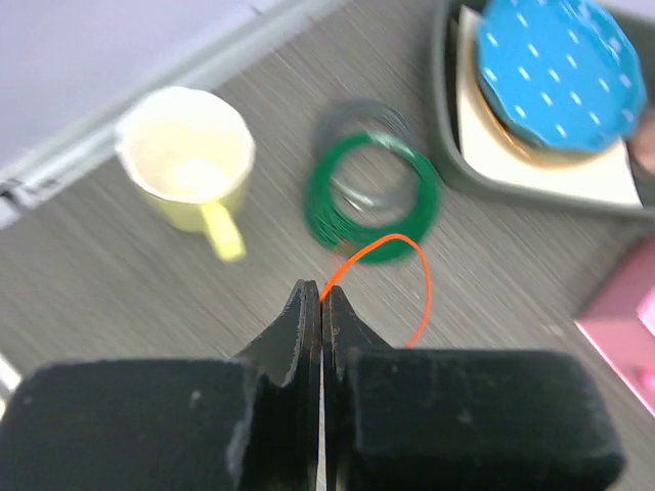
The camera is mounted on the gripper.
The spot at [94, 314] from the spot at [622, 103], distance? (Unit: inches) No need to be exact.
The real-world distance between the spot at [94, 314] and the spot at [622, 103] is approximately 22 inches.
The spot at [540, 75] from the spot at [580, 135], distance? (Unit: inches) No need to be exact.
The real-world distance between the spot at [540, 75] and the spot at [580, 135] is approximately 3 inches.
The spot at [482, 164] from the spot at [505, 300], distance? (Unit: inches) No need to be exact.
The real-world distance between the spot at [482, 164] and the spot at [505, 300] is approximately 6 inches.
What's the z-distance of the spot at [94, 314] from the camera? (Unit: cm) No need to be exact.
In this image, the depth of the spot at [94, 314] is roughly 33 centimeters.
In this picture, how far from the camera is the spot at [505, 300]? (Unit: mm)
Along the camera's viewing axis, the spot at [505, 300] is 418 millimeters out.
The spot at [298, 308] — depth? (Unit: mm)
From where the picture was taken, the spot at [298, 308] is about 117 millimeters away.
